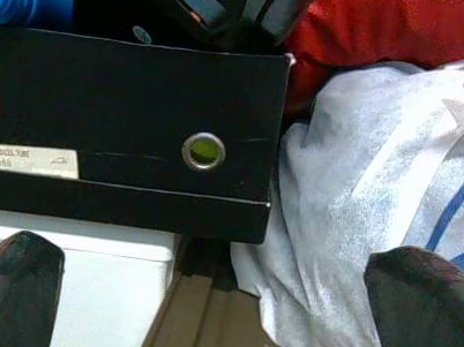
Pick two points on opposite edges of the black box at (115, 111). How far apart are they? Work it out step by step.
Actual span ≈ 12.0 cm
Edges: (103, 222), (123, 43)
Span in pixels = sqrt((123 - 103)^2 + (222 - 43)^2) = 180 px
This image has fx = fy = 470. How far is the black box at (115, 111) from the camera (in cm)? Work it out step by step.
Distance = focal length * actual span / span in pixels = 470 * 12.0 / 180 = 31.3 cm
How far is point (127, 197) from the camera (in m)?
0.321
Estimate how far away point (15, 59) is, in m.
0.284
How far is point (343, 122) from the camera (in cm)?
34.3
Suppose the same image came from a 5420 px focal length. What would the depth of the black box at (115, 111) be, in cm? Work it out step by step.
Distance = focal length * actual span / span in pixels = 5420 * 12.0 / 180 = 361.3 cm
